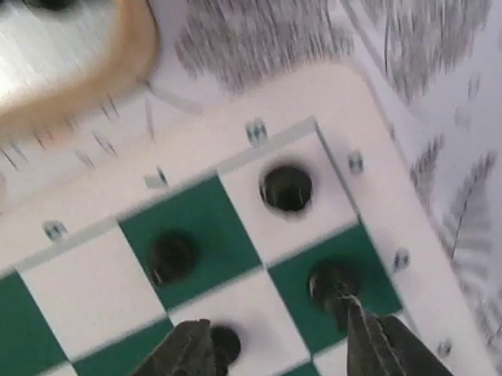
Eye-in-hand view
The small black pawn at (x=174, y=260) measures 16 mm across.
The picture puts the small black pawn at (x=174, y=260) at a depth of 183 mm.
